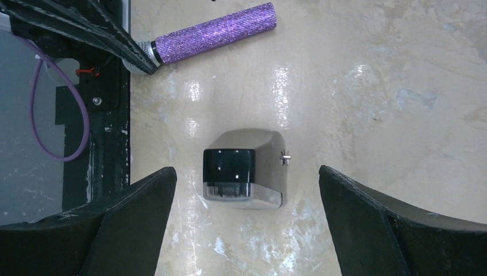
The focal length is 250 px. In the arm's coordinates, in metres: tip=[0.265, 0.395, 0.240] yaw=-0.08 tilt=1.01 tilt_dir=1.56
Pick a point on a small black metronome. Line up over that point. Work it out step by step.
Small black metronome: pixel (244, 170)
Where the gripper would land: (249, 186)
Gap right in the image ≈ -0.004 m
Gap up in the image ≈ 0.012 m
Image right, in the arm's axes = (cos(yaw), sin(yaw)) = (cos(-0.08), sin(-0.08)) = (0.997, -0.080)
Image up, in the arm's axes = (-sin(yaw), cos(yaw)) = (0.080, 0.997)
Move = gap right * image right + gap up * image up = -0.004 * (0.997, -0.080) + 0.012 * (0.080, 0.997) = (-0.003, 0.012) m
New position = tip + move = (0.265, 0.395) + (-0.003, 0.012) = (0.262, 0.407) m
Length of the move = sqrt((-0.003)^2 + 0.012^2) = 0.012 m
Lined up already (within 0.02 m)? 0.012 < 0.02, so yes
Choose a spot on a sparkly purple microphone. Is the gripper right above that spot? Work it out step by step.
Sparkly purple microphone: pixel (215, 32)
Where the gripper would land: (249, 186)
Gap right in the image ≈ -0.065 m
Gap up in the image ≈ 0.225 m
Image right, in the arm's axes = (cos(yaw), sin(yaw)) = (cos(-0.08), sin(-0.08)) = (0.997, -0.080)
Image up, in the arm's axes = (-sin(yaw), cos(yaw)) = (0.080, 0.997)
Move = gap right * image right + gap up * image up = -0.065 * (0.997, -0.080) + 0.225 * (0.080, 0.997) = (-0.047, 0.230) m
New position = tip + move = (0.265, 0.395) + (-0.047, 0.230) = (0.218, 0.625) m
Length of the move = sqrt((-0.047)^2 + 0.230^2) = 0.235 m
Lined up (within 0.02 m)? 0.235 >= 0.02, so no
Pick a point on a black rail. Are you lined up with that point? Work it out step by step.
Black rail: pixel (109, 115)
Where the gripper would land: (249, 186)
Gap right in the image ≈ -0.250 m
Gap up in the image ≈ 0.117 m
Image right, in the arm's axes = (cos(yaw), sin(yaw)) = (cos(-0.08), sin(-0.08)) = (0.997, -0.080)
Image up, in the arm's axes = (-sin(yaw), cos(yaw)) = (0.080, 0.997)
Move = gap right * image right + gap up * image up = -0.250 * (0.997, -0.080) + 0.117 * (0.080, 0.997) = (-0.240, 0.137) m
New position = tip + move = (0.265, 0.395) + (-0.240, 0.137) = (0.025, 0.532) m
Length of the move = sqrt((-0.240)^2 + 0.137^2) = 0.276 m
Lined up (within 0.02 m)? 0.276 >= 0.02, so no
